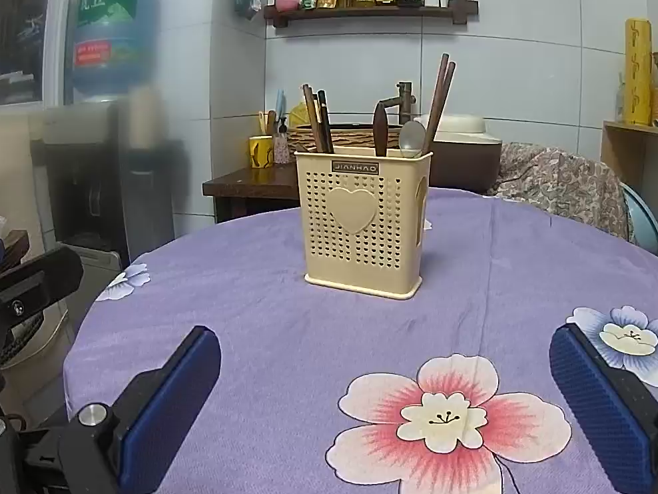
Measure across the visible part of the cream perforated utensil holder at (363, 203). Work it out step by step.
Actual size ~ 13.6 cm
Opposite edges: (302, 216), (423, 226)
Size in pixels = sqrt((423 - 302)**2 + (226 - 216)**2) = 121 px
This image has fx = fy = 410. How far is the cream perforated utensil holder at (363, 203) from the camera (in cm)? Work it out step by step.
Distance from the camera = focal length * actual size / size in pixels = 410 * 13.6 / 121 = 46.1 cm
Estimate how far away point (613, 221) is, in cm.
97.0
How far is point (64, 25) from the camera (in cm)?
92.8
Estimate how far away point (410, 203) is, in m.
0.413
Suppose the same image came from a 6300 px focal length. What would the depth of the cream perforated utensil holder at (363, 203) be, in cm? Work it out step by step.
Distance from the camera = focal length * actual size / size in pixels = 6300 * 13.6 / 121 = 708.1 cm
